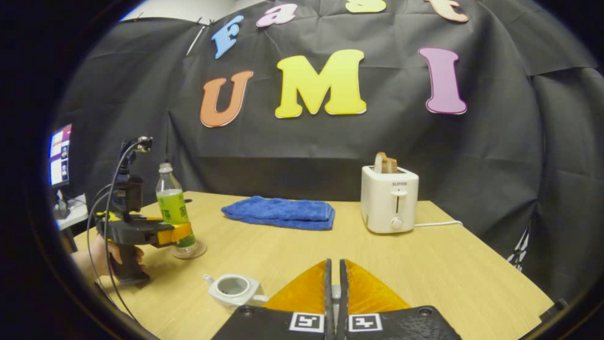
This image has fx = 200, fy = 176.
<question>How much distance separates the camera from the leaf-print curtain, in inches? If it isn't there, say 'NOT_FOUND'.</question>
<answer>NOT_FOUND</answer>
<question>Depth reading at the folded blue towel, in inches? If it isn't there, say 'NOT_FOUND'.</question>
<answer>22 inches</answer>
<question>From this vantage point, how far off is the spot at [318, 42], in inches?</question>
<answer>25 inches</answer>
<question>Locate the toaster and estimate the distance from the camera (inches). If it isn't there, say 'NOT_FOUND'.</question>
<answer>[389, 198], 16 inches</answer>
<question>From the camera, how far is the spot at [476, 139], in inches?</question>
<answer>18 inches</answer>
